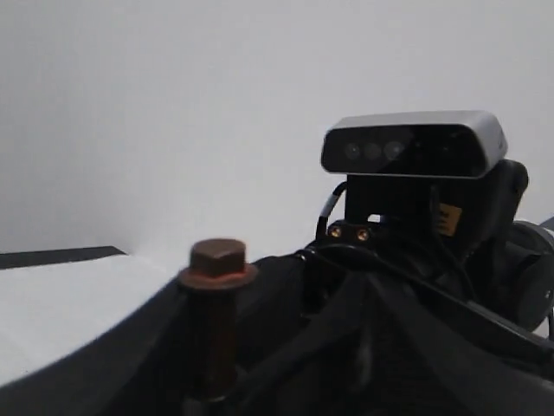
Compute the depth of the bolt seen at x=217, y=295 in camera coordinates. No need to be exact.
Roughly 11cm.
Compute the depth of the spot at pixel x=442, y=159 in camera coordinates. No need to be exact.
Roughly 19cm.
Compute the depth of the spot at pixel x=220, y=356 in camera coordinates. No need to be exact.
Roughly 11cm.
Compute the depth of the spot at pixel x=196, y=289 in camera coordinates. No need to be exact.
Roughly 11cm.
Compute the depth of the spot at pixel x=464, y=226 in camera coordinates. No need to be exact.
Roughly 22cm.
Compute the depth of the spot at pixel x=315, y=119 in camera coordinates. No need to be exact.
Roughly 71cm.
